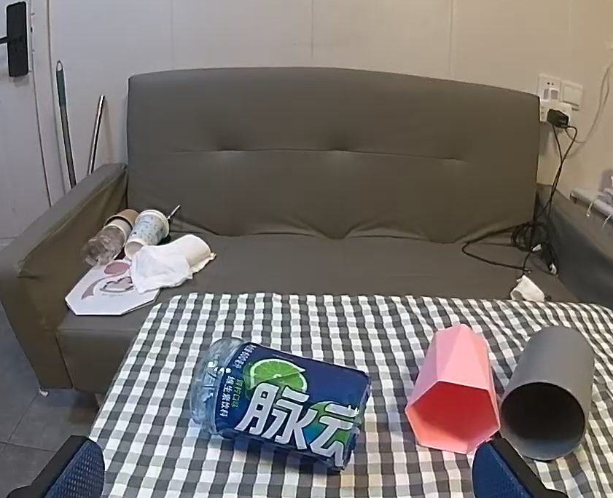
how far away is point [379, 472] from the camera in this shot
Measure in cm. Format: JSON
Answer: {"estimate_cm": 27.3}
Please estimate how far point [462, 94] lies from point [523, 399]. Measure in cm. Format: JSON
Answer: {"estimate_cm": 100.0}
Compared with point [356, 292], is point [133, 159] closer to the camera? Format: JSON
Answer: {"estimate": false}
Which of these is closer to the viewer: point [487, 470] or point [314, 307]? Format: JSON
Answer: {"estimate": "point [487, 470]"}
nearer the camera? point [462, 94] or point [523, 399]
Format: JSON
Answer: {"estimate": "point [523, 399]"}
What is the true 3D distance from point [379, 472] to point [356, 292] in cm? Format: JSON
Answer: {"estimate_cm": 66.0}
